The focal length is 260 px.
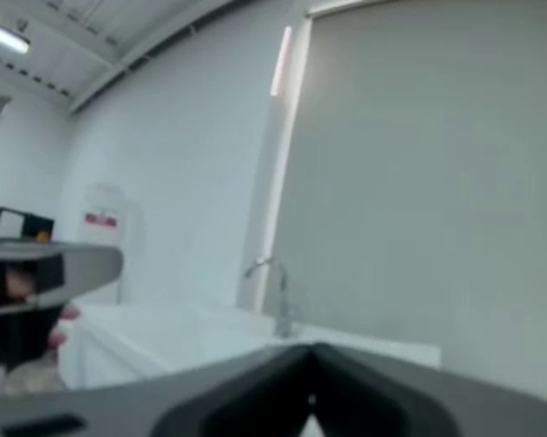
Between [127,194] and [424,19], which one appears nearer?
[424,19]

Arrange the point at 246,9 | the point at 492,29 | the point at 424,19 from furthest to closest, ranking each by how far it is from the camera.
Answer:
1. the point at 246,9
2. the point at 424,19
3. the point at 492,29

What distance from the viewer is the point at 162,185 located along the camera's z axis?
1492mm

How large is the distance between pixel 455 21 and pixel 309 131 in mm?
927

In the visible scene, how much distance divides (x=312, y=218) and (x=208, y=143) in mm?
688

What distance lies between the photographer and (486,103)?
765mm

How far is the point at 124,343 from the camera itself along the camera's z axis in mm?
546

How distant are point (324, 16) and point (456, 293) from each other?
165.7cm

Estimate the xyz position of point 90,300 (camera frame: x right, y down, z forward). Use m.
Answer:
(-1.087, 0.473, 1.349)

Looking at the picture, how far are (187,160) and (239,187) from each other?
1.500ft

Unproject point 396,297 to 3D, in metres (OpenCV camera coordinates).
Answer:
(0.442, 0.289, 0.843)

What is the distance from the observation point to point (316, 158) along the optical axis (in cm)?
115.0

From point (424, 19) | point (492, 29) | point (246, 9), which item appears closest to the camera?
point (492, 29)

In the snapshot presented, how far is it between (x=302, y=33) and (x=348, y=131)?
770mm

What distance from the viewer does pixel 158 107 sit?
1783 mm

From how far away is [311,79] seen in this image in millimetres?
1268

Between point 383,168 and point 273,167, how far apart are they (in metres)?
0.49

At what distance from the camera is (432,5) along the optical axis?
3.120ft

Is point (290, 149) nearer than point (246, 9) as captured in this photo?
Yes

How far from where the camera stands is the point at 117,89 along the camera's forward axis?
8.362ft

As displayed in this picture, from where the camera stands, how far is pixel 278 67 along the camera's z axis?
1184 millimetres

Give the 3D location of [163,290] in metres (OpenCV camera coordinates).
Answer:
(-0.576, 0.371, 1.293)
